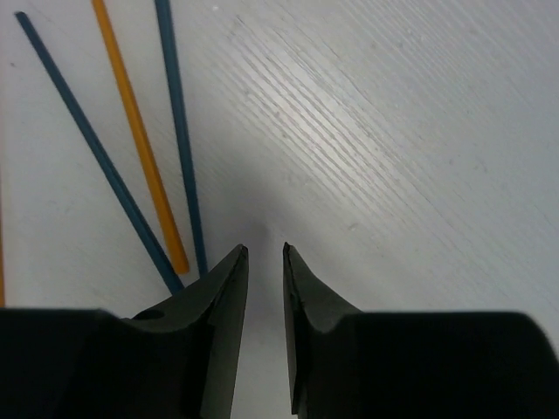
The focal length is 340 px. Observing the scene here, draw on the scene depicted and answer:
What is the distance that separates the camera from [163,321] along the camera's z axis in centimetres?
6.8

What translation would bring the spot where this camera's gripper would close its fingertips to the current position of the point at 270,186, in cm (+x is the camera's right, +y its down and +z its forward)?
(0.1, -3.2, 3.5)

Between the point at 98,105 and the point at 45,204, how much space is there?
2.39 inches

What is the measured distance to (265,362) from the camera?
0.203m

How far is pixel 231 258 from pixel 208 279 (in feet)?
0.091

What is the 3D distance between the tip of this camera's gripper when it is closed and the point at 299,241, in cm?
4.4

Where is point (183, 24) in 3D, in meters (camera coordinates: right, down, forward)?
(-0.048, -0.095, 0.168)

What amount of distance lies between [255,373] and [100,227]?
123 mm

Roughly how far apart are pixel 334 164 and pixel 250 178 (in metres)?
0.045

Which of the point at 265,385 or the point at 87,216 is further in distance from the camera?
the point at 265,385

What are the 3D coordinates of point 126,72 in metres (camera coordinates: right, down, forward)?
(-0.077, -0.072, 0.171)

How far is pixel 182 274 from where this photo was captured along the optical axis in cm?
19.1

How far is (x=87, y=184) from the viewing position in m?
0.180

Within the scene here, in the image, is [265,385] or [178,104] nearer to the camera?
[178,104]

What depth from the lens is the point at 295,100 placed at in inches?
6.96

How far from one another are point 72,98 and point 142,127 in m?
0.038

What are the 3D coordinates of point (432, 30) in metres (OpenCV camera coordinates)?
(0.078, -0.094, 0.173)

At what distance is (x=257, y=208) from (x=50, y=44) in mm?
131

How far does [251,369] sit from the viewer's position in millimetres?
203

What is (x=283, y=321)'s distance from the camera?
7.81 inches

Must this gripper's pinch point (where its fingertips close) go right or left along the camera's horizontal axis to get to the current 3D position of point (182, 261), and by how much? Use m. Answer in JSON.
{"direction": "left", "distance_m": 0.048}

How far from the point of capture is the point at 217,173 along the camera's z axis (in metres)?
0.182

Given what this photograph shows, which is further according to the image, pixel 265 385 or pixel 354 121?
pixel 265 385

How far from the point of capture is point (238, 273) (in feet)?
0.435

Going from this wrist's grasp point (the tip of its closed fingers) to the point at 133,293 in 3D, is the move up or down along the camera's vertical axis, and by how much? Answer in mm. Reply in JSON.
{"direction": "down", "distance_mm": 28}
